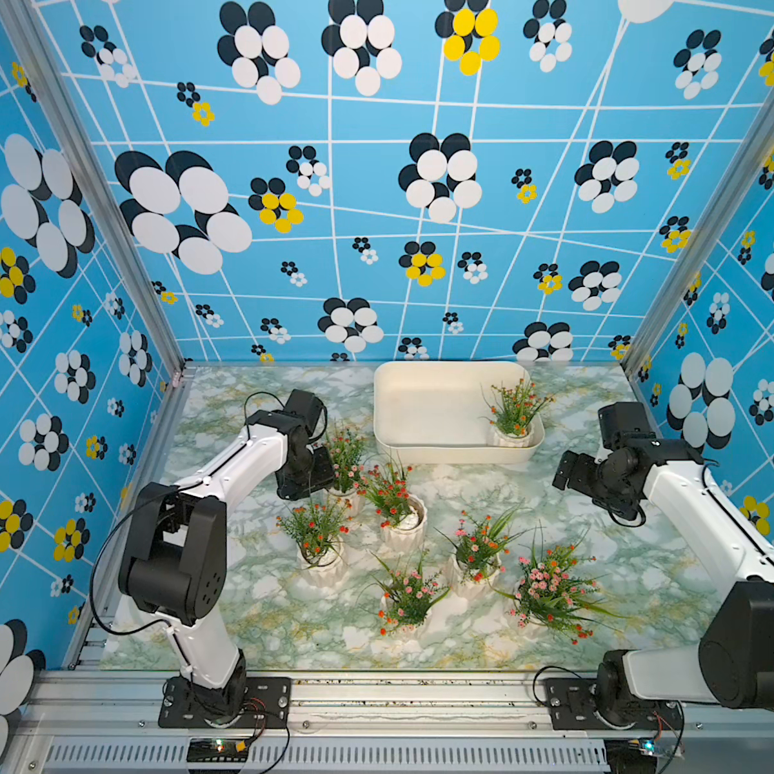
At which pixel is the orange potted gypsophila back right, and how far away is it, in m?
(513, 408), 0.997 m
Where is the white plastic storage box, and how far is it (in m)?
(437, 413), 1.167 m
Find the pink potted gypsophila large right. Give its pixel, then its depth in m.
(553, 591), 0.714 m
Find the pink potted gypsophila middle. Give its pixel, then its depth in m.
(476, 564), 0.783 m
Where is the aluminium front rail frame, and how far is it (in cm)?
(341, 722), 74.5 cm
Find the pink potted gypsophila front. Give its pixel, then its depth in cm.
(409, 594), 73.6 cm
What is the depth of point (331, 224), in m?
0.984
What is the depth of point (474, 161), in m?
0.888
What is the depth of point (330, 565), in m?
0.825
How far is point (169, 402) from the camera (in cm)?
120.7
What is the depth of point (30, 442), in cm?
75.7
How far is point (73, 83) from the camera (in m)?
0.780
